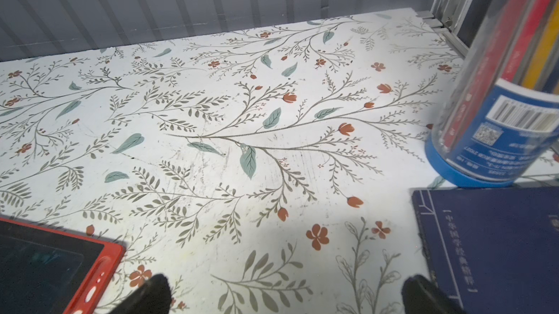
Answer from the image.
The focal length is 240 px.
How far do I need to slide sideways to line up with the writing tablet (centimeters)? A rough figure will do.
Just about 18 cm to the left.
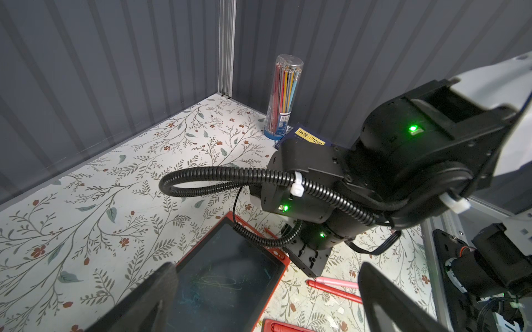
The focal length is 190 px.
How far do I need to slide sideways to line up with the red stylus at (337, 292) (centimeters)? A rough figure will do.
Just about 12 cm to the right.
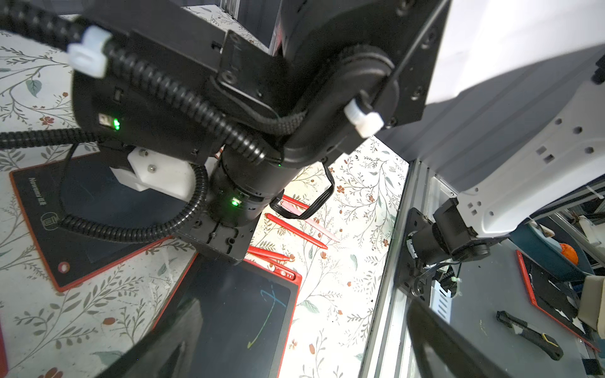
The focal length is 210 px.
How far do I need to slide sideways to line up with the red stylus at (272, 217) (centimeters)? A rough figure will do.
Just about 5 cm to the left.
